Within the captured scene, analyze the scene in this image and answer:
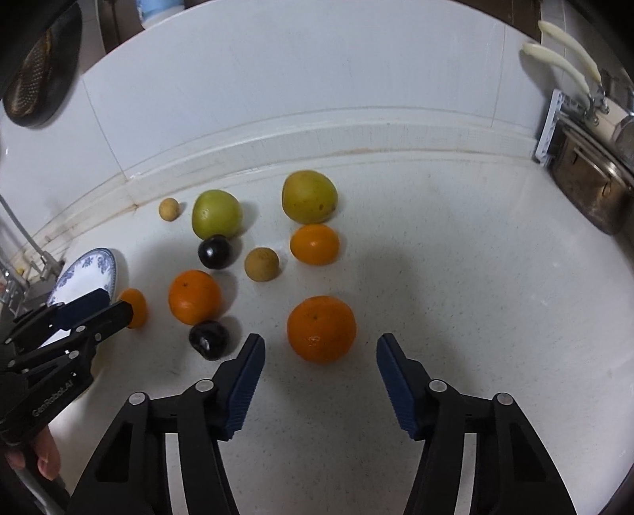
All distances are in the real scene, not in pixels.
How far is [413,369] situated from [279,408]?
3.51 inches

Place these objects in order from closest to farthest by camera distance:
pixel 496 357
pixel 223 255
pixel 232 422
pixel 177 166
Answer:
pixel 232 422, pixel 496 357, pixel 223 255, pixel 177 166

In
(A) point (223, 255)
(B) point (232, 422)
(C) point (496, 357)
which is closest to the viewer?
(B) point (232, 422)

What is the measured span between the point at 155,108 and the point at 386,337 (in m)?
0.349

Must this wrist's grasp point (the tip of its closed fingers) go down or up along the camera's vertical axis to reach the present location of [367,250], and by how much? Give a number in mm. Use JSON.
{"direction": "up", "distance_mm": 53}

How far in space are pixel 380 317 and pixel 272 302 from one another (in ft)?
0.256

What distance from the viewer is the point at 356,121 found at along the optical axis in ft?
0.872

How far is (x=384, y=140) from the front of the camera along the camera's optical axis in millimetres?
283

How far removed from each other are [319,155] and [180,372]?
0.286 meters

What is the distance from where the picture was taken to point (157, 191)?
285mm

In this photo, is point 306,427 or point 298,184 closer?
point 306,427

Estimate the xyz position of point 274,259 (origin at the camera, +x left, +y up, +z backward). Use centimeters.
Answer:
(3.4, 0.9, -17.8)

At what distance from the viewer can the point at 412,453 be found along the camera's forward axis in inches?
4.17

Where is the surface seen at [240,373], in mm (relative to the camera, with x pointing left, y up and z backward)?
(30, -38, -83)

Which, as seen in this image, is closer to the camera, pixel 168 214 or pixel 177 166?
pixel 168 214

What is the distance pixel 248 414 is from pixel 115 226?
0.348m

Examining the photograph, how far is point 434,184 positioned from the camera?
24.8 cm

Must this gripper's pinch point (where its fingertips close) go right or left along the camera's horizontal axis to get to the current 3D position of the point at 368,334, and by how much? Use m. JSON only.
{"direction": "right", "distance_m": 0.030}

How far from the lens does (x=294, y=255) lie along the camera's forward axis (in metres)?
0.188

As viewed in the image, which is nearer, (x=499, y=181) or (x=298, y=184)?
(x=298, y=184)

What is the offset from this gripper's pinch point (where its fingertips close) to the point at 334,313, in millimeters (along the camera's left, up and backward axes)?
(-6, 14, -2)

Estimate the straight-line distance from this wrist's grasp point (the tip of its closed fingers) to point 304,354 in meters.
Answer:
0.014

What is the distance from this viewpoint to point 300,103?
0.247 m

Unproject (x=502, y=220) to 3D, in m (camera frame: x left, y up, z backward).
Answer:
(-0.198, 0.055, -0.208)

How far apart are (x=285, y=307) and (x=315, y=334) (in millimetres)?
52

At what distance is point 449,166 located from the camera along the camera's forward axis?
272 mm

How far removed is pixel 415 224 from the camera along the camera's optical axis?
0.693ft
